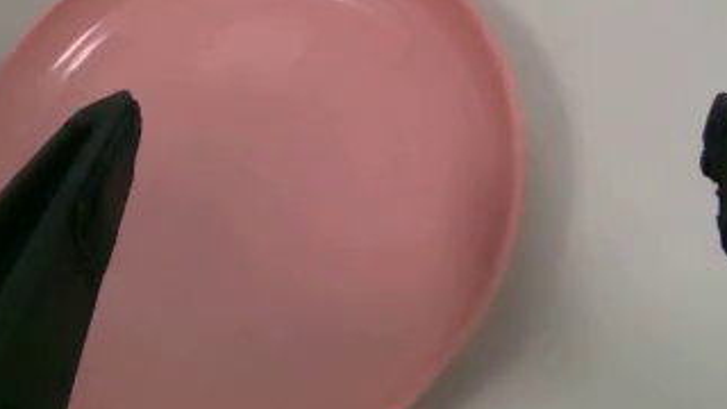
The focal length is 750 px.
Relative to the camera, the spot at (614, 396) sits at a depth of 18 centimeters.
The distance separating the pink plate seen at (248, 189) and the spot at (612, 314) is roughly 11 centimeters.
In camera coordinates, the pink plate seen at (248, 189) has a depth of 22 centimeters.
Given the spot at (121, 335) and the spot at (612, 314), the farther one from the lens is the spot at (121, 335).
